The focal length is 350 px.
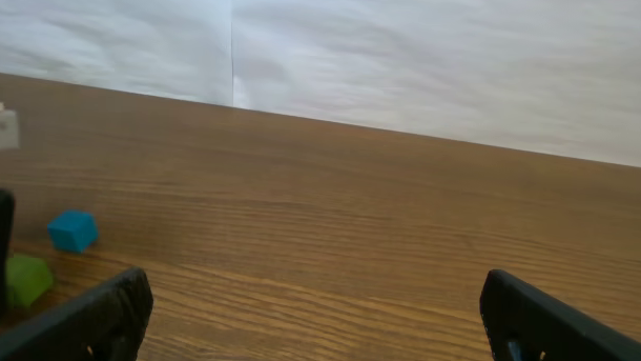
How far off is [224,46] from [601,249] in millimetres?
612

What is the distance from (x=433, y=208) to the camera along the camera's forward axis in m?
0.439

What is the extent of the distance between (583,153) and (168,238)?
2.226ft

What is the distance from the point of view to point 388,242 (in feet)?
1.234

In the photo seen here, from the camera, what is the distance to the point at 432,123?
615 millimetres

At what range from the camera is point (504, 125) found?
0.599 meters

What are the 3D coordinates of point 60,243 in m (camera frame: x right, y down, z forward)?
(-0.242, 0.059, 0.314)

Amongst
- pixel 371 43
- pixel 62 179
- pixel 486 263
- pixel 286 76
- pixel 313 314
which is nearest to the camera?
pixel 313 314

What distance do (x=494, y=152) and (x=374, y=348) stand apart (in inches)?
18.09

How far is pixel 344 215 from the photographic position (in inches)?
16.12

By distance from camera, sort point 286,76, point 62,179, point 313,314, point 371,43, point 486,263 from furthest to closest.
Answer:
point 286,76
point 371,43
point 62,179
point 486,263
point 313,314

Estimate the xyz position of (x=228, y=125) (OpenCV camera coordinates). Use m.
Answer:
(-0.155, -0.092, 0.576)

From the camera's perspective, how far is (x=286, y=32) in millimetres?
562

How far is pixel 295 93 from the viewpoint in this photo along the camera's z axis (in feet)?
2.026

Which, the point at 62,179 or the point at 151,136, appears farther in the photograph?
the point at 151,136

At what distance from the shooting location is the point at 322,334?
0.275 metres

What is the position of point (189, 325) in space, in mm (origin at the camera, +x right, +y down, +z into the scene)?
(-103, 115, 268)

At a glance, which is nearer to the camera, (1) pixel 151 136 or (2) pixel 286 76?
(1) pixel 151 136

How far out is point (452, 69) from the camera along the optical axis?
56.0 cm

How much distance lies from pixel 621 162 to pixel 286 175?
592 millimetres

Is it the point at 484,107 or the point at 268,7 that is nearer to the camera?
the point at 268,7

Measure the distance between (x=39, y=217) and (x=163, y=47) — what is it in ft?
1.225

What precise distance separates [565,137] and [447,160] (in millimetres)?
227
